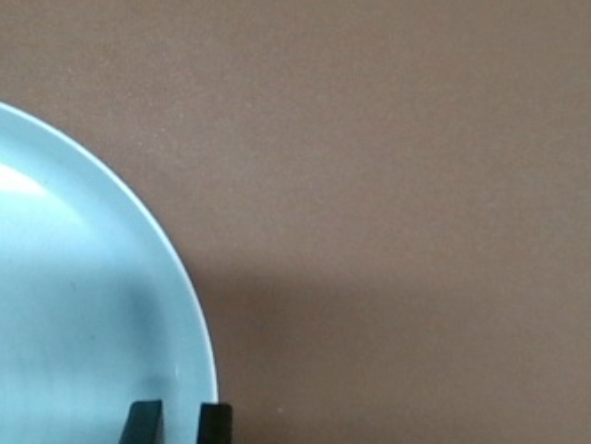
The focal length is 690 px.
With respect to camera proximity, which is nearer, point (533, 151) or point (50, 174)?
point (50, 174)

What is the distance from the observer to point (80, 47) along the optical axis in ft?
0.673

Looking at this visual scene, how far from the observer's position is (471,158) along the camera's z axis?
0.228m

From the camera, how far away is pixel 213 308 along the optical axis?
0.698 feet

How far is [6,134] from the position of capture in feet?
0.617

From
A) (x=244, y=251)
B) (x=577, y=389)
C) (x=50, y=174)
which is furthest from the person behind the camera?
(x=577, y=389)

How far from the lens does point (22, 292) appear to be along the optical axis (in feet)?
0.647

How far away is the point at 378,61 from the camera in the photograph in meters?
0.223

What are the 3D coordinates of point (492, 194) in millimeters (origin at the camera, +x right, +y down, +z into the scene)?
(63, -9, 230)

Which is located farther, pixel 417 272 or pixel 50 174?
pixel 417 272

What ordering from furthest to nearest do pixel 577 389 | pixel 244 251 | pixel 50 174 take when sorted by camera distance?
pixel 577 389 > pixel 244 251 > pixel 50 174

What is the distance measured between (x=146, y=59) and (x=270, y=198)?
0.058 meters

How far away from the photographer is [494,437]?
0.754ft

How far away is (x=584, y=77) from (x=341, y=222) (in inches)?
3.79

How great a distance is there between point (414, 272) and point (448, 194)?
28mm

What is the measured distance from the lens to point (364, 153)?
0.728 ft

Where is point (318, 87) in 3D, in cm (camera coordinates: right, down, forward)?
(0.7, -4.3, 21.9)

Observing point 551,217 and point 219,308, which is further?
point 551,217

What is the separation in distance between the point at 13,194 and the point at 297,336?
3.80 inches

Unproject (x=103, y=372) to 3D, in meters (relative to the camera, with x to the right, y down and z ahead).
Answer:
(-0.057, 0.045, 0.201)

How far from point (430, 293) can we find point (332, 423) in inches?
2.03

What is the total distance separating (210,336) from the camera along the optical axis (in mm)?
213

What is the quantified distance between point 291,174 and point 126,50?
0.064 metres
